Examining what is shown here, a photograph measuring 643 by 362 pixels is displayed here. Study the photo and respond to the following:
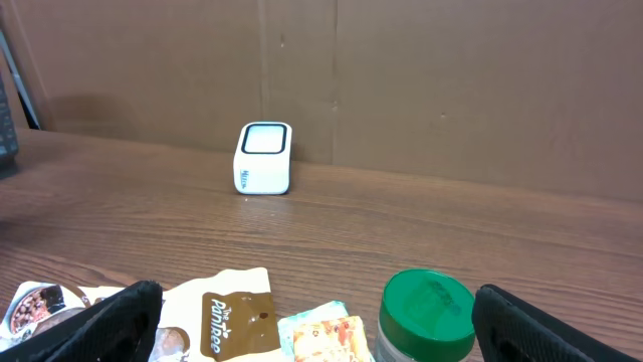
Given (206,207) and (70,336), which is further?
(206,207)

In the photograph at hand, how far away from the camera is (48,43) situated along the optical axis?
2.514 ft

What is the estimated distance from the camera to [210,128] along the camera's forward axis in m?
0.719

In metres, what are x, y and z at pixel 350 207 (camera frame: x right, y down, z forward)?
(0.048, 0.043, 0.504)

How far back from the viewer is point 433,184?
58.0 cm

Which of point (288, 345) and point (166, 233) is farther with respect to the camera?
point (166, 233)

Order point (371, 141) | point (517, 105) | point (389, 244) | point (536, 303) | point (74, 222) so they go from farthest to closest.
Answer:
point (371, 141) → point (517, 105) → point (74, 222) → point (389, 244) → point (536, 303)

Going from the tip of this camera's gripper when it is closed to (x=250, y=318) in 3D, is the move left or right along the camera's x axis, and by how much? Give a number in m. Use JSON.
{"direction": "left", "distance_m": 0.059}

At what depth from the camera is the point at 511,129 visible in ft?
1.765

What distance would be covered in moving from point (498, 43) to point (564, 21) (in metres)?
0.084

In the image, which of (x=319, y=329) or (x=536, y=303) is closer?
(x=319, y=329)

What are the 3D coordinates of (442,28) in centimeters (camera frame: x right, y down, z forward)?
(19.4, -23.7, 50.8)

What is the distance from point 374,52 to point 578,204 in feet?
1.357

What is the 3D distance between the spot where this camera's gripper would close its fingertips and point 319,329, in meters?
0.169

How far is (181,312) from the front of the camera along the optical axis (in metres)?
0.286

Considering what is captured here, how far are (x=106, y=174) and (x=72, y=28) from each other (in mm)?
384

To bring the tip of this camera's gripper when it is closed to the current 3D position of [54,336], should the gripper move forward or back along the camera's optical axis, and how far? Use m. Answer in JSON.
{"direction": "back", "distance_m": 0.033}

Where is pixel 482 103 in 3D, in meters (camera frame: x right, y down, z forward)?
(0.271, -0.126, 0.535)

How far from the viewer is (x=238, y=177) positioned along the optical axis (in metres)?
0.526

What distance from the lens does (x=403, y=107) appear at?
57.6 centimetres

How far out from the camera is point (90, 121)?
0.824 m

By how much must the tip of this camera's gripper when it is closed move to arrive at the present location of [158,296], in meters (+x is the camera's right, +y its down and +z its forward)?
(-0.047, -0.001, 0.000)

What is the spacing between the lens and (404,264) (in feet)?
1.262

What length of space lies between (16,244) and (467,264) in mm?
563

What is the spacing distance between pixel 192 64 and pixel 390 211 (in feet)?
1.630

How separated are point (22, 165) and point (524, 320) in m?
0.857

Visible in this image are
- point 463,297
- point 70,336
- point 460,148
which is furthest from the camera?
point 460,148
